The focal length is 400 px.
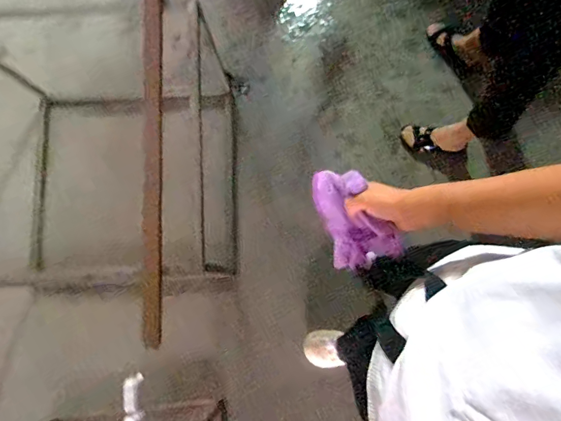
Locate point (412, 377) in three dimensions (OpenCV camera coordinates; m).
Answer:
(0.116, 0.147, 0.346)

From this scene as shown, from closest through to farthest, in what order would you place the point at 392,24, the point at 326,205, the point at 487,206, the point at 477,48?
the point at 487,206 → the point at 326,205 → the point at 477,48 → the point at 392,24

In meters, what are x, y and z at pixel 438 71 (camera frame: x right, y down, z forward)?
(0.546, -0.480, 1.349)

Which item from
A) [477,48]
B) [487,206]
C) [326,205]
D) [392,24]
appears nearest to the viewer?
[487,206]

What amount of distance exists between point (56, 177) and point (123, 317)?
584 millimetres

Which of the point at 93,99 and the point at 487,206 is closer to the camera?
the point at 487,206

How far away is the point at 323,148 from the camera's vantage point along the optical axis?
148.1cm

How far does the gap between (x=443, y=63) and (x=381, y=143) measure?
33.7 cm

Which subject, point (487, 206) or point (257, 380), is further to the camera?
point (257, 380)

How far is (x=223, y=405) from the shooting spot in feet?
4.260

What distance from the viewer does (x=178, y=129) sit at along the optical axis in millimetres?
1177

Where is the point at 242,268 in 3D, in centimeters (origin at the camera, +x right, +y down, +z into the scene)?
(-12.5, 19.3, 134.4)

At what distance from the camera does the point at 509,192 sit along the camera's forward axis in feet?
1.353

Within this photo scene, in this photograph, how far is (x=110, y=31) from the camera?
1541 mm

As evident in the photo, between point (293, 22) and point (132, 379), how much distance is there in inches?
51.31

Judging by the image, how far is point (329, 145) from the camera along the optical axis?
4.846 feet

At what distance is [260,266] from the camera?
1.371m

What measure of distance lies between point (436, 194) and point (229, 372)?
3.478 ft

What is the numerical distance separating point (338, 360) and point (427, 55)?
1061mm

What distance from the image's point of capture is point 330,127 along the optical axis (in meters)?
1.468

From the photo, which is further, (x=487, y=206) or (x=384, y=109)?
(x=384, y=109)

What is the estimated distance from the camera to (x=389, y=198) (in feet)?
1.685

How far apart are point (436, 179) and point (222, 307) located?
83.9cm
